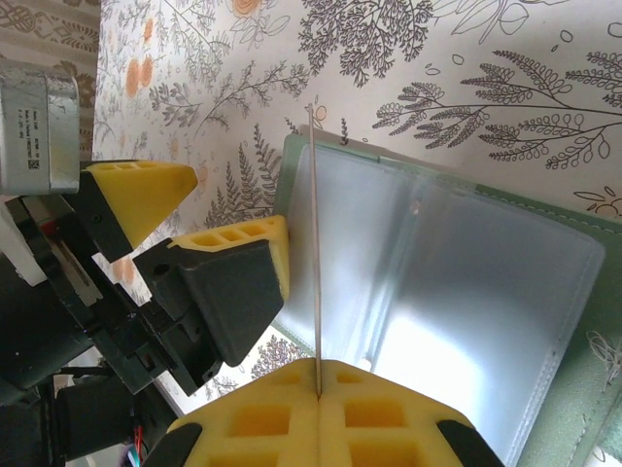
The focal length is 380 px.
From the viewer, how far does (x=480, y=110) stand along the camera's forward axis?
13.3 cm

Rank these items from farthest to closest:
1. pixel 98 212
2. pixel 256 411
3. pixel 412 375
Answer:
pixel 98 212, pixel 412 375, pixel 256 411

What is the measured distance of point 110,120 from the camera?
45.2cm

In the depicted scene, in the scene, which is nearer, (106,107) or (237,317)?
(237,317)

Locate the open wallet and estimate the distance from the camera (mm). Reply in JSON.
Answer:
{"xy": [467, 292], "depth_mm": 136}

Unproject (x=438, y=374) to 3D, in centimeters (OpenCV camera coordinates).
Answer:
(4.8, 5.4, 14.5)

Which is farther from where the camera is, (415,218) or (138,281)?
(138,281)

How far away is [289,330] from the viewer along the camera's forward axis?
210mm

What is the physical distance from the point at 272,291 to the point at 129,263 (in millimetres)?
294

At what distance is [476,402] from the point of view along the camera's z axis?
134 millimetres

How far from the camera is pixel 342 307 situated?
18.1 centimetres

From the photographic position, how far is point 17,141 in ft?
0.41

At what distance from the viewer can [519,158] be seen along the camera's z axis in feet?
0.41

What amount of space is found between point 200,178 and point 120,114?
0.691ft

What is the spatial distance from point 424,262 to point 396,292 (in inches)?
0.74

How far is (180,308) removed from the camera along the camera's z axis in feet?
0.46

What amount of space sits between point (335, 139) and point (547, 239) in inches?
4.06

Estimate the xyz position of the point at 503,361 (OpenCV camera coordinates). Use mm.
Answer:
(64, 43, 127)
